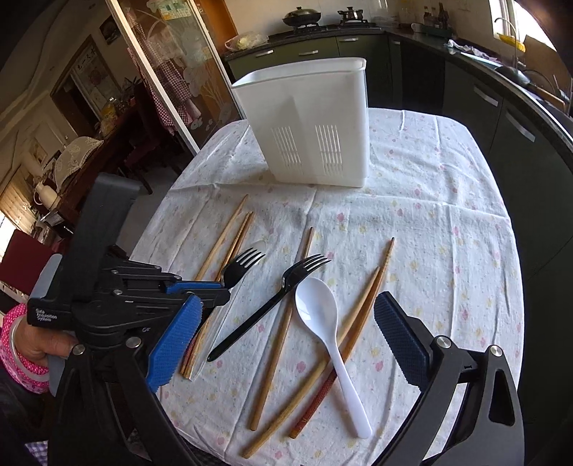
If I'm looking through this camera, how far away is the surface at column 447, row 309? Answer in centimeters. 16.4
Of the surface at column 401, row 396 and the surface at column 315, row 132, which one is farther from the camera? surface at column 315, row 132
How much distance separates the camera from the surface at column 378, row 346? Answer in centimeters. 17.0
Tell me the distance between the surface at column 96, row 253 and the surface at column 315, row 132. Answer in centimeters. 23.0
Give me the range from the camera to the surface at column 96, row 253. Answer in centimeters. 9.2
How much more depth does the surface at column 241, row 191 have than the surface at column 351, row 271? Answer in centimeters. 11.6
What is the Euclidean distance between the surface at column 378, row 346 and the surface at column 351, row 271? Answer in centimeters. 8.2
